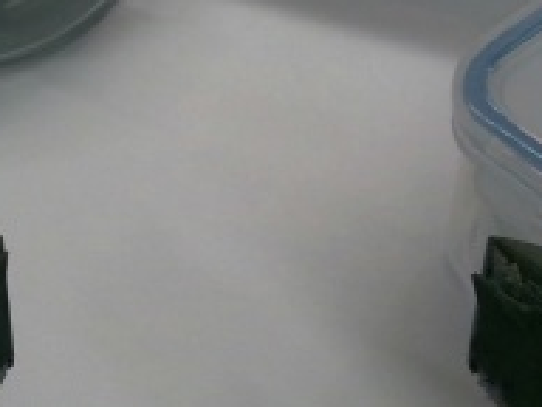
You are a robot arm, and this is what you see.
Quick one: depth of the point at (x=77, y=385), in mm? 175 mm.
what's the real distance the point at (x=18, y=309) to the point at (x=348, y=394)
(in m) 0.108 m.
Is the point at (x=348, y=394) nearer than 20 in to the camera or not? Yep.
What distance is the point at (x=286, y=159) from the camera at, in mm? 214 mm.
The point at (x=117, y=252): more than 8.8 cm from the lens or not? Yep.
